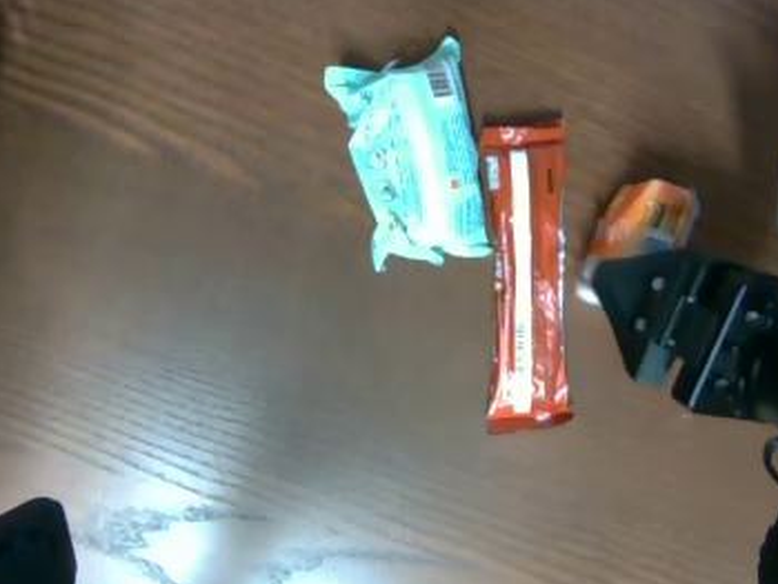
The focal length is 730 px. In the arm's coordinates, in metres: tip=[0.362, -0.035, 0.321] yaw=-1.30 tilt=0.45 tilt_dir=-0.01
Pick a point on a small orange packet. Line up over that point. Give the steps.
Small orange packet: pixel (521, 149)
Going straight down, the gripper lands at: (336, 326)
Error right in the picture ≈ 0.103 m
Error up in the picture ≈ 0.103 m
Picture right, in the arm's axes = (cos(yaw), sin(yaw)) = (cos(-1.30), sin(-1.30)) = (0.267, -0.964)
Picture up, in the arm's axes = (-sin(yaw), cos(yaw)) = (0.964, 0.267)
Move = error right * picture right + error up * picture up = 0.103 * (0.267, -0.964) + 0.103 * (0.964, 0.267) = (0.127, -0.072) m
Target = tip + move = (0.362, -0.035) + (0.127, -0.072) = (0.489, -0.107) m
Length of the move = sqrt(0.127^2 + (-0.072)^2) = 0.146 m
Lined up already (within 0.02 m)? 0.146 >= 0.02, so no
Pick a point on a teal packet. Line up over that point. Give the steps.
Teal packet: pixel (401, 103)
Going straight down, the gripper lands at: (336, 326)
Error right in the picture ≈ 0.032 m
Error up in the picture ≈ 0.123 m
Picture right, in the arm's axes = (cos(yaw), sin(yaw)) = (cos(-1.30), sin(-1.30)) = (0.267, -0.964)
Picture up, in the arm's axes = (-sin(yaw), cos(yaw)) = (0.964, 0.267)
Move = error right * picture right + error up * picture up = 0.032 * (0.267, -0.964) + 0.123 * (0.964, 0.267) = (0.127, 0.002) m
Target = tip + move = (0.362, -0.035) + (0.127, 0.002) = (0.489, -0.033) m
Length of the move = sqrt(0.127^2 + 0.002^2) = 0.127 m
Lined up already (within 0.02 m)? 0.127 >= 0.02, so no
